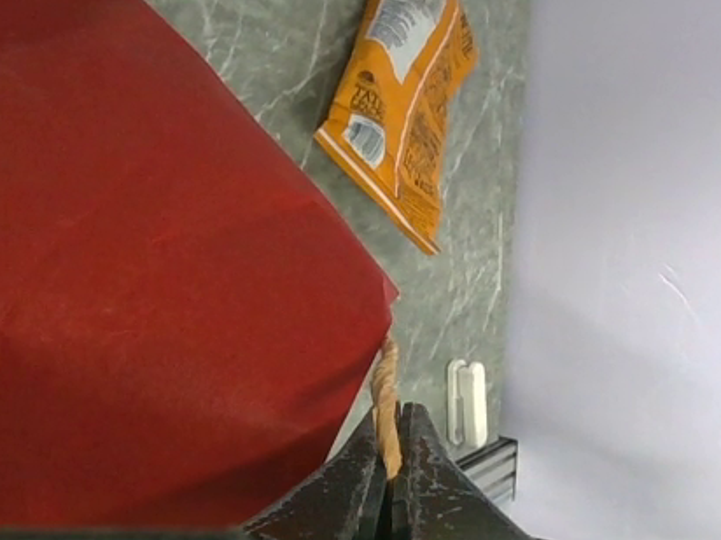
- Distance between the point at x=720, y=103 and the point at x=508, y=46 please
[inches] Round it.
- approximately 10 in
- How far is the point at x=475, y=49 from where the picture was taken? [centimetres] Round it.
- approximately 75 cm
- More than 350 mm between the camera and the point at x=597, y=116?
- yes
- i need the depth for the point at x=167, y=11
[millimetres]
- approximately 470 mm
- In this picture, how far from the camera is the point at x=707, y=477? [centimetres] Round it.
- approximately 80 cm
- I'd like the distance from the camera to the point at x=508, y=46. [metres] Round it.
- approximately 0.85 m
